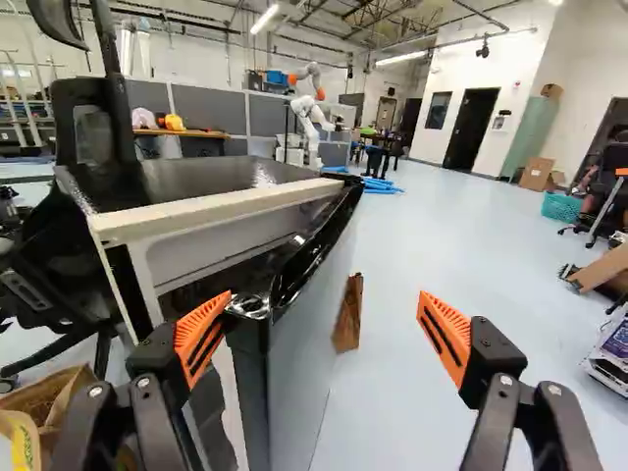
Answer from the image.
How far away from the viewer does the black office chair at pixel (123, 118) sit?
Looks like 0.64 m.
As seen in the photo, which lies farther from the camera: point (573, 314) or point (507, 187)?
Point (507, 187), it's more distant.
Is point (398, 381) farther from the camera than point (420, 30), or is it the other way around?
Point (420, 30), I'd say.
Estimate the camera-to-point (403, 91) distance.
Maybe 7.26 m.
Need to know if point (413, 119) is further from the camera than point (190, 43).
yes
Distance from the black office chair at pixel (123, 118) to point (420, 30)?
That's roughly 8.47 m.
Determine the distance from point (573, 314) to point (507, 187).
Looks like 4.92 m.
